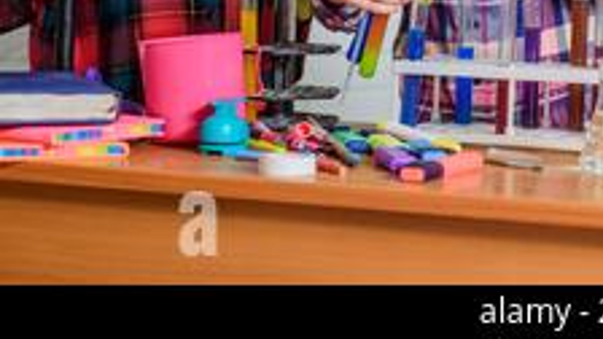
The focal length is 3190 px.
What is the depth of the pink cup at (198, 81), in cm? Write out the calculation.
Edge pixels: (192, 34), (192, 143)
True size across the view ≈ 9.4 cm
Size in pixels = 143 - 34 = 109 px
Depth = focal length × true size / size in pixels = 3190 × 9.4 / 109 = 275.1 cm
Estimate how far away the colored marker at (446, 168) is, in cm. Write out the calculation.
Edge pixels: (398, 180), (484, 158)
True size across the view ≈ 7.1 cm
Size in pixels = √((484 - 398)² + (180 - 158)²) = 89 px
Depth = focal length × true size / size in pixels = 3190 × 7.1 / 89 = 254.5 cm
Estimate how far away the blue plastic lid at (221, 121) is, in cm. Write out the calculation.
Edge pixels: (199, 128), (250, 128)
True size across the view ≈ 4.3 cm
Size in pixels = 250 - 199 = 51 px
Depth = focal length × true size / size in pixels = 3190 × 4.3 / 51 = 269.0 cm
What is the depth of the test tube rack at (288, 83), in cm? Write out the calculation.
Edge pixels: (247, 94), (339, 94)
True size across the view ≈ 8.1 cm
Size in pixels = 339 - 247 = 92 px
Depth = focal length × true size / size in pixels = 3190 × 8.1 / 92 = 280.9 cm
